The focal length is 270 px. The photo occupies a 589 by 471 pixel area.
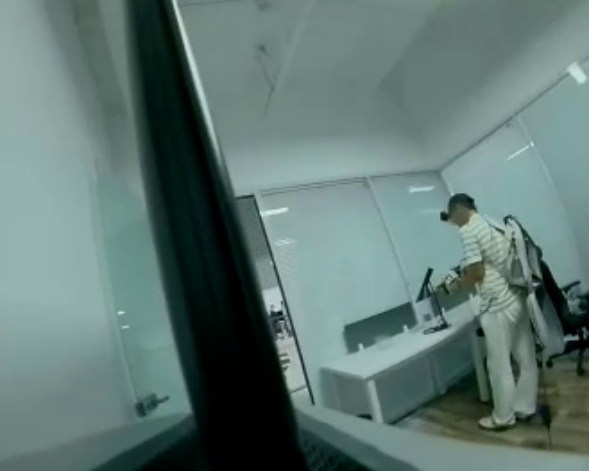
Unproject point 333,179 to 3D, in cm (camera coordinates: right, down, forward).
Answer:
(37.7, -52.9, 262.1)

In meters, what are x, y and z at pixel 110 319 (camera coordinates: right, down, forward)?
(-0.801, 0.355, 0.965)

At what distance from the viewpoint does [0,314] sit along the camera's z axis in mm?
344

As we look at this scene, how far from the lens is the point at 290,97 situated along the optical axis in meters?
2.826

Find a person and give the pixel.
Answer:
[493,316]

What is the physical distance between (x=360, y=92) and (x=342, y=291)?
242.5 centimetres

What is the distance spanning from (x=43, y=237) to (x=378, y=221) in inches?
102.24

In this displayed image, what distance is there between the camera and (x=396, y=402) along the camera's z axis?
84.86 inches

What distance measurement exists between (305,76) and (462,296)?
2.845 m

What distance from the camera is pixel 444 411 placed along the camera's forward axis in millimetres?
1986

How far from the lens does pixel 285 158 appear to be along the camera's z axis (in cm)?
254.2

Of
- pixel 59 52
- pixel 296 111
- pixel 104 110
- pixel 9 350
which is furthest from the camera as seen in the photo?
pixel 296 111

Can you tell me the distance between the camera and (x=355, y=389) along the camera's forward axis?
6.541 feet

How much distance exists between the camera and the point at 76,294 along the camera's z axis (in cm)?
73.9

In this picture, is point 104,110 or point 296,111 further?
point 296,111

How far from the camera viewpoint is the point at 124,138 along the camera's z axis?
2.025m

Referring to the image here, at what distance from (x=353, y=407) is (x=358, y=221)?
5.411 ft

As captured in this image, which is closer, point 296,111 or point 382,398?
point 382,398
